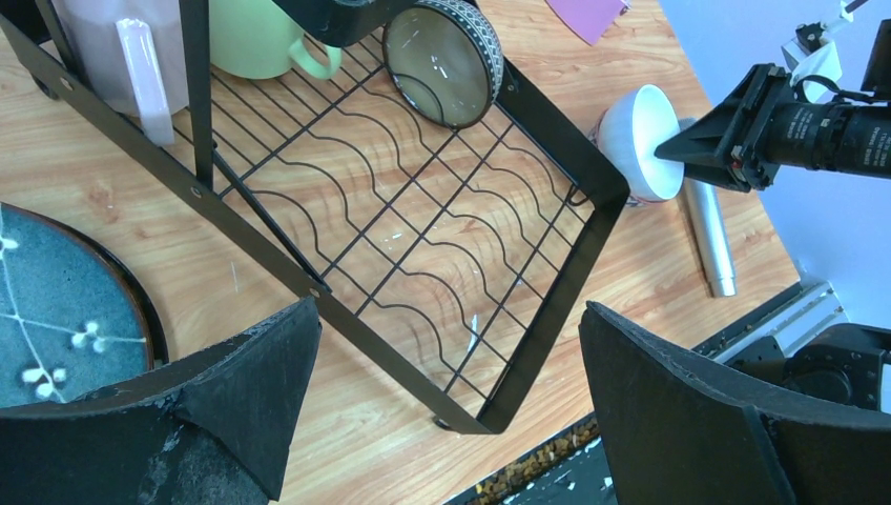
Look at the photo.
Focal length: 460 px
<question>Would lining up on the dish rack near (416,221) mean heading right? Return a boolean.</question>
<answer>false</answer>
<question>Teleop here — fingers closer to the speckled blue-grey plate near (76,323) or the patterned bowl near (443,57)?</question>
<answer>the speckled blue-grey plate</answer>
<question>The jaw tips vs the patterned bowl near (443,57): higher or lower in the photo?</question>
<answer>lower</answer>
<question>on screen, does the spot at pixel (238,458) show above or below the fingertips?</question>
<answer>below</answer>
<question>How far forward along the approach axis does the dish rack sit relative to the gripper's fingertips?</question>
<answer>7.8 inches</answer>
